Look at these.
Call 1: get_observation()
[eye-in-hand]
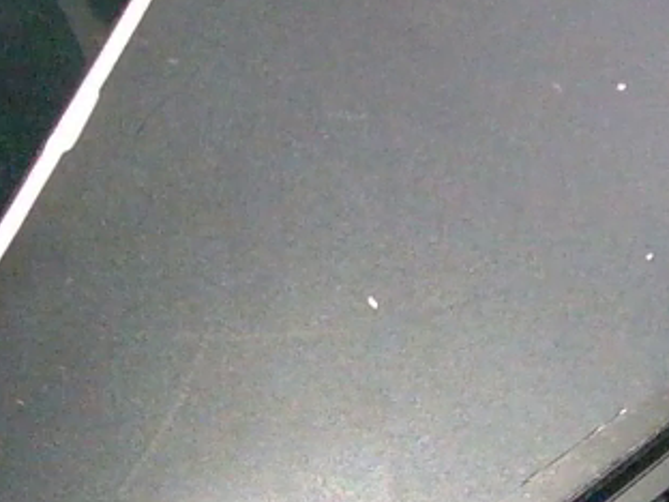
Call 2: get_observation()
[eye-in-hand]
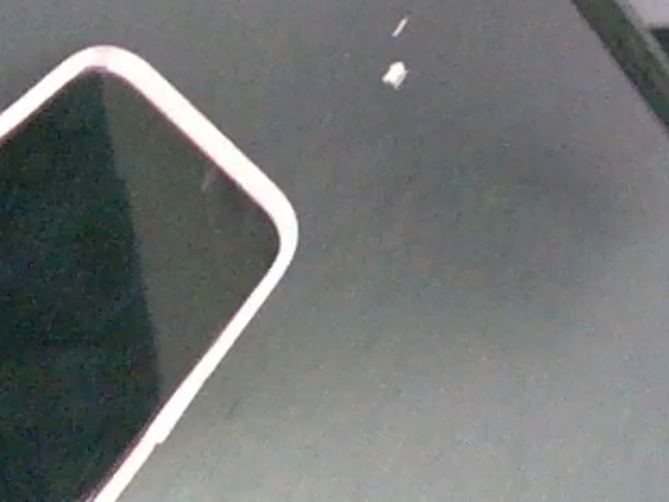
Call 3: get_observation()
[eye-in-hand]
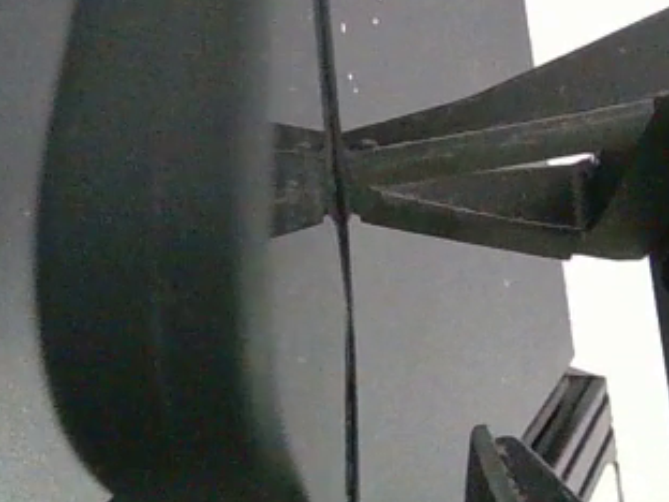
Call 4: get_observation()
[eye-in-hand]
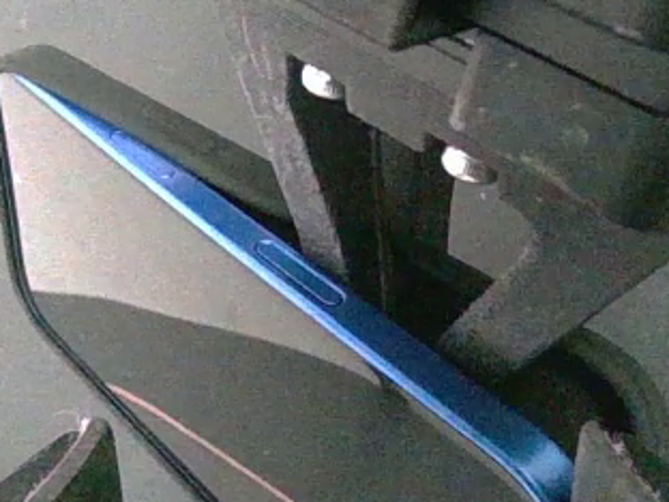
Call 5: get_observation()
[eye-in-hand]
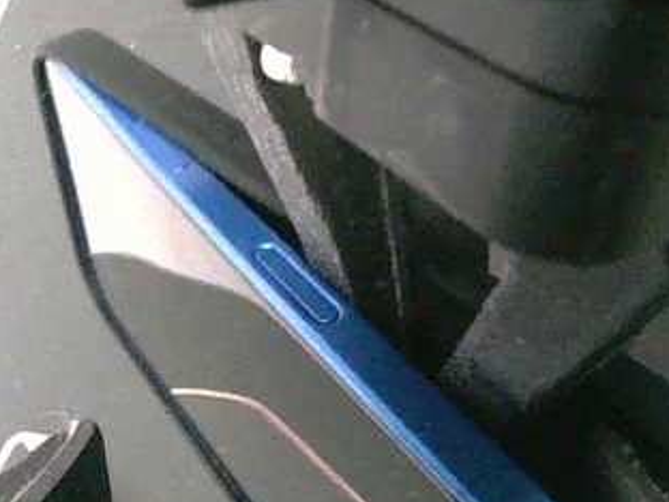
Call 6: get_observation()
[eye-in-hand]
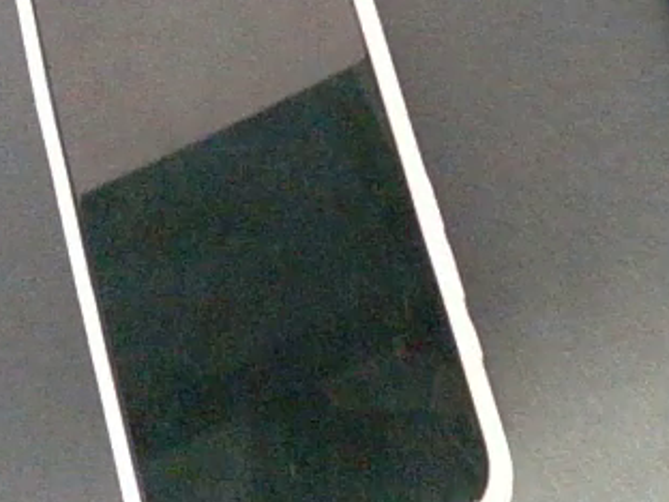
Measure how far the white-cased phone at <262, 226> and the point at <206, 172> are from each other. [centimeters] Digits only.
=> 1.7
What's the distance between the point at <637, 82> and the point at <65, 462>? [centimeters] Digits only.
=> 14.4
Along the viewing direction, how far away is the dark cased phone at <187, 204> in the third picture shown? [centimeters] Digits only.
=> 4.3
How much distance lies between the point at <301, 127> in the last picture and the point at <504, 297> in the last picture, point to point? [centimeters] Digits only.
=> 5.4
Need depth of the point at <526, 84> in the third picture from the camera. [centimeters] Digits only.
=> 13.8
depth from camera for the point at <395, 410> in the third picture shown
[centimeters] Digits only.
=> 37.3
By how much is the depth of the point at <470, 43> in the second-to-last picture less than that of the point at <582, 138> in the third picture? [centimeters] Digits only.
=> 10.3
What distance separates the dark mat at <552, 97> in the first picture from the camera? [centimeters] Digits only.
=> 27.7
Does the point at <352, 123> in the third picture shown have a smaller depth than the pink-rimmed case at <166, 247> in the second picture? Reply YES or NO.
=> NO.
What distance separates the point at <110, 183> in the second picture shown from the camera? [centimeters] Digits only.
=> 20.1
